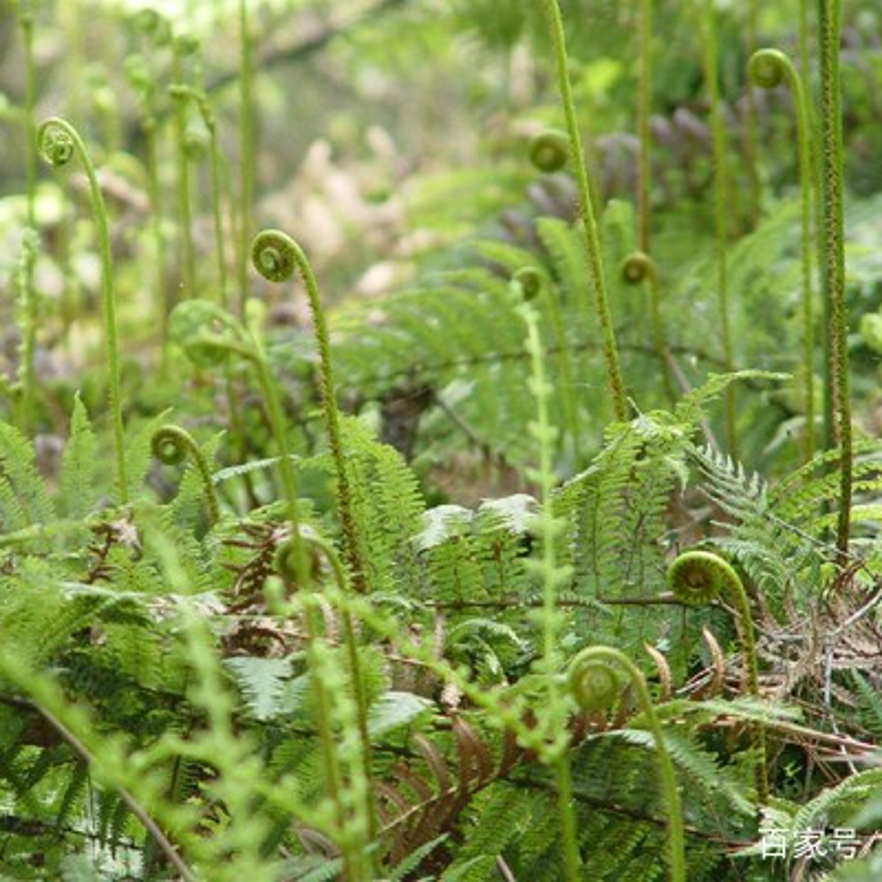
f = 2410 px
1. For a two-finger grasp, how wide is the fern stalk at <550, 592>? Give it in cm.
1.7cm
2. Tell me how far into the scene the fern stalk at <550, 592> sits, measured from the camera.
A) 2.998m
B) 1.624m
B
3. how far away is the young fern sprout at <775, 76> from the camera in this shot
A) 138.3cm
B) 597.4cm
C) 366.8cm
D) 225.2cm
D
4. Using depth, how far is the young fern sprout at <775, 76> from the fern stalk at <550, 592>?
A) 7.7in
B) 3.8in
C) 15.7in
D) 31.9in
D
